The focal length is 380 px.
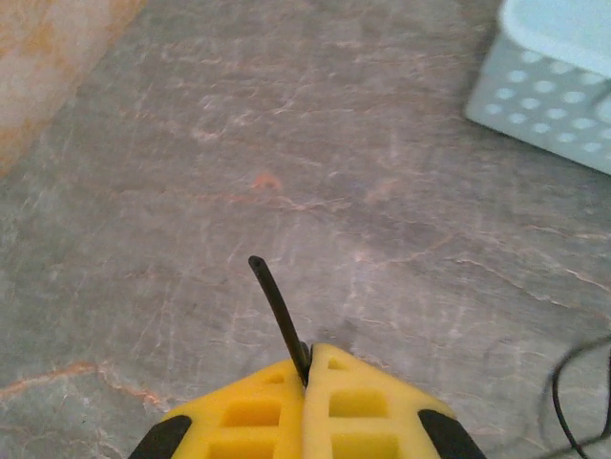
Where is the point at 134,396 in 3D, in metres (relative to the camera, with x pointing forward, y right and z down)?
(0.219, -0.098, 0.098)

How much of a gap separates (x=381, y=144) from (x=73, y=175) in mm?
218

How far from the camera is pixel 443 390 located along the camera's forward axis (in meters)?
0.207

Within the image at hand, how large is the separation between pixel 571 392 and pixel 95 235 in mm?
301

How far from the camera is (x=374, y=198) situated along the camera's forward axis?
0.798 feet

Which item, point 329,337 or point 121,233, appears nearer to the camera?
point 329,337

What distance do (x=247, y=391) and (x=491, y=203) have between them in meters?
0.216

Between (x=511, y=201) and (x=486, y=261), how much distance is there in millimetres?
44

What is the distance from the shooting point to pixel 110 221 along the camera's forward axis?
0.831 feet

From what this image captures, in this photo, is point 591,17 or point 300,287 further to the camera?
point 591,17

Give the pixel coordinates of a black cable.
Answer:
(279, 311)

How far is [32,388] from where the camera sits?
22.5 cm

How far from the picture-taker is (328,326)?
8.75 inches

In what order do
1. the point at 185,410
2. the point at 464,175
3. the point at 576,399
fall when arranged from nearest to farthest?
1. the point at 185,410
2. the point at 576,399
3. the point at 464,175

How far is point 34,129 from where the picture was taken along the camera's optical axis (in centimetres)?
29.3

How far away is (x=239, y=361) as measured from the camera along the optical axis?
22.0 cm

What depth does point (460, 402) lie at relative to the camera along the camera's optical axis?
20.5cm

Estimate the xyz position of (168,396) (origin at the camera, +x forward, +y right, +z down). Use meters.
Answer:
(0.218, -0.077, 0.097)
